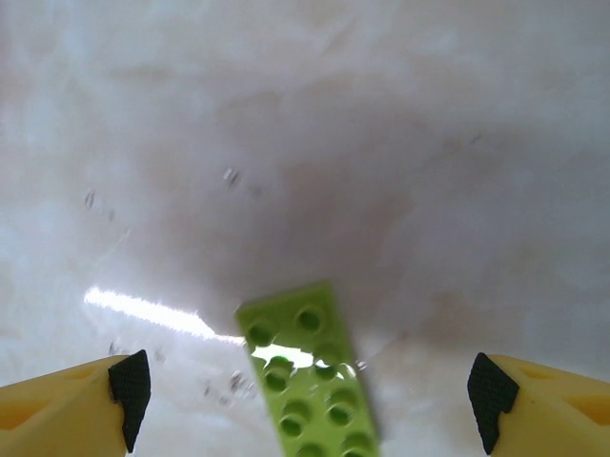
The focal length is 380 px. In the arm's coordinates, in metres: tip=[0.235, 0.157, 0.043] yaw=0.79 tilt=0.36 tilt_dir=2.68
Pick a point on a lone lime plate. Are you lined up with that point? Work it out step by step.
Lone lime plate: pixel (310, 376)
Spot straight below the gripper: (316, 337)
Gap right in the picture ~ -0.001 m
Gap up in the picture ~ -0.014 m
Picture right, in the arm's axes = (cos(yaw), sin(yaw)) = (cos(0.79), sin(0.79)) = (0.704, 0.710)
Picture up, in the arm's axes = (-sin(yaw), cos(yaw)) = (-0.710, 0.704)
Move = gap right * picture right + gap up * picture up = -0.001 * (0.704, 0.710) + (-0.014) * (-0.710, 0.704) = (0.009, -0.011) m
Goal = tip + move = (0.235, 0.157) + (0.009, -0.011) = (0.244, 0.146) m
Distance to move = sqrt(0.009**2 + (-0.011)**2) = 0.014 m
Lined up (within 0.02 m)? 0.014 < 0.02, so yes
